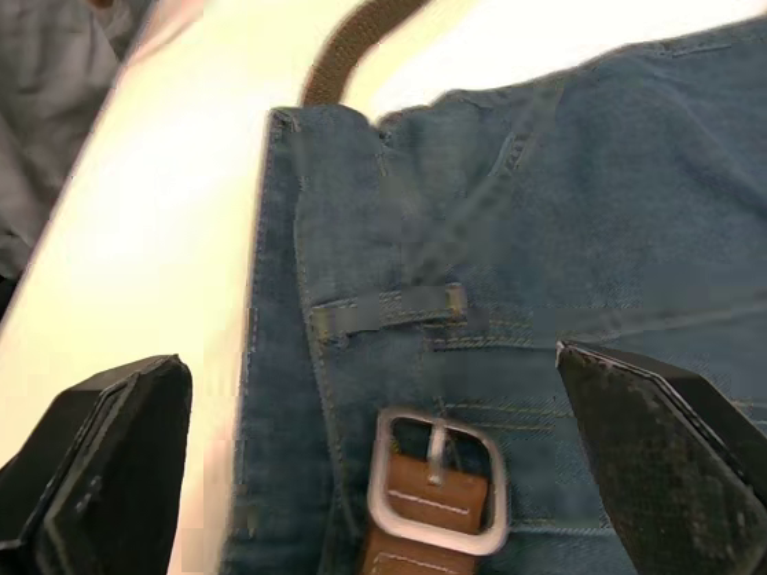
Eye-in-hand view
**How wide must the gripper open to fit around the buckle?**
around 34 mm

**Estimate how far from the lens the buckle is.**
around 126 mm

